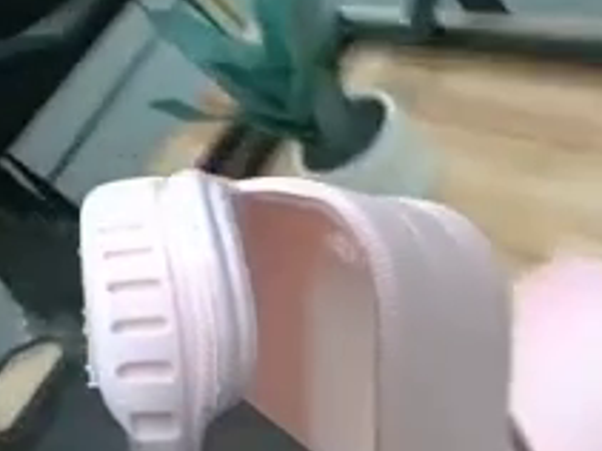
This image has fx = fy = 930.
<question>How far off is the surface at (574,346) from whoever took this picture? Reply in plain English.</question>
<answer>From the lens, the surface at (574,346) is about 450 mm away.</answer>
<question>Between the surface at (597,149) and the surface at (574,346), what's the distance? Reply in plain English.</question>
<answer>In the real scene, the surface at (597,149) and the surface at (574,346) are separated by 334 mm, point to point.</answer>
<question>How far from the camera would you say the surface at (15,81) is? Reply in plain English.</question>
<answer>From where the picture was taken, the surface at (15,81) is about 300 mm away.</answer>
